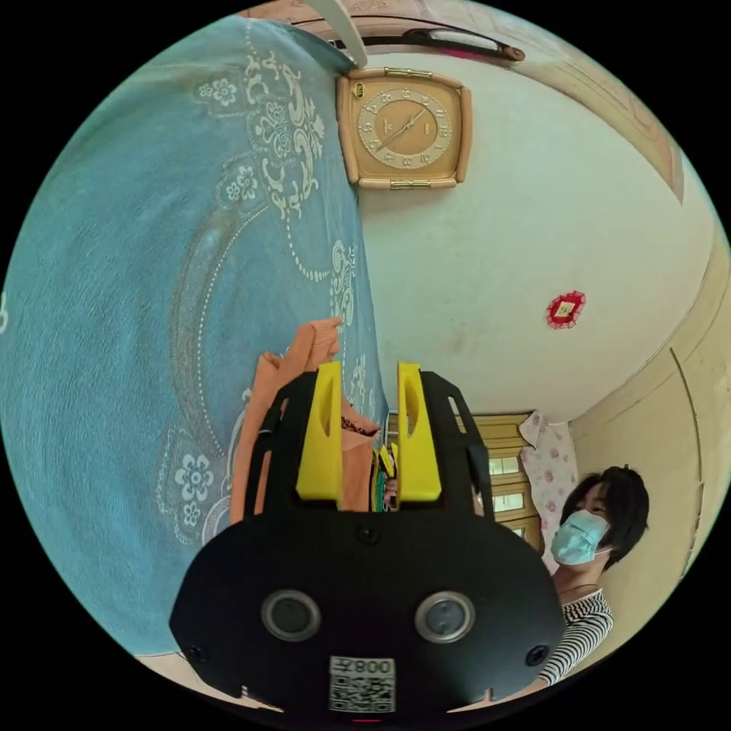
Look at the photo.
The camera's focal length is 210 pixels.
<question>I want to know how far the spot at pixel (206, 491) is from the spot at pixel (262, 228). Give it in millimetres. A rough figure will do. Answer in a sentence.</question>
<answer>I'd say 293 millimeters.</answer>
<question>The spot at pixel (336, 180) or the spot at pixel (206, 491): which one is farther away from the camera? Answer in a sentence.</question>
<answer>It would be the spot at pixel (336, 180).</answer>
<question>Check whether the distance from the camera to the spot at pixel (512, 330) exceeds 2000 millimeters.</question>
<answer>no</answer>
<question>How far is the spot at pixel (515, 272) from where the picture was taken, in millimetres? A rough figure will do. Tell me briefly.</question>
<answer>Looks like 851 millimeters.</answer>
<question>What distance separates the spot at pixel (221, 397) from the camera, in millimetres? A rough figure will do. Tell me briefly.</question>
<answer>Close to 172 millimeters.</answer>
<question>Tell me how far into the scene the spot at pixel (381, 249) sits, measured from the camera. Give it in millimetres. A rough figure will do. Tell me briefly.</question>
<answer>Somewhere near 854 millimeters.</answer>
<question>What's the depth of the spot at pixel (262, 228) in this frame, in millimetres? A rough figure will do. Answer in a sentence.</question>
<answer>I'd say 210 millimeters.</answer>
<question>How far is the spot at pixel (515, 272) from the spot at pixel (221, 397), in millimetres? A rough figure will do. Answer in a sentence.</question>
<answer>The distance is about 1219 millimeters.</answer>
